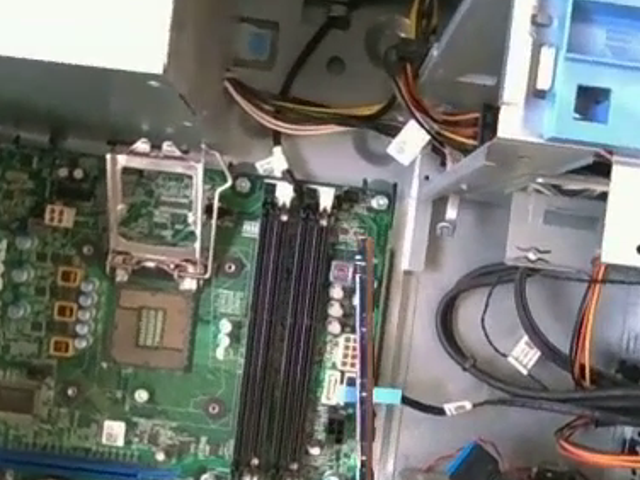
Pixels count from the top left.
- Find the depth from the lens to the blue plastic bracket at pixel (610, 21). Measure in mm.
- Around 213 mm.
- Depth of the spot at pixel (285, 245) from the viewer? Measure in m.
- 0.352 m, roughly.
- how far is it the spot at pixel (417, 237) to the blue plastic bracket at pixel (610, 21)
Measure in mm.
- About 168 mm apart.
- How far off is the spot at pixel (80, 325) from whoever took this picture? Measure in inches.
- Estimated at 13.6 in.
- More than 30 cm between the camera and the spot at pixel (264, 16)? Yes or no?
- yes
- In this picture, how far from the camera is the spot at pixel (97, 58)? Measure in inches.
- It's about 8.5 in away.
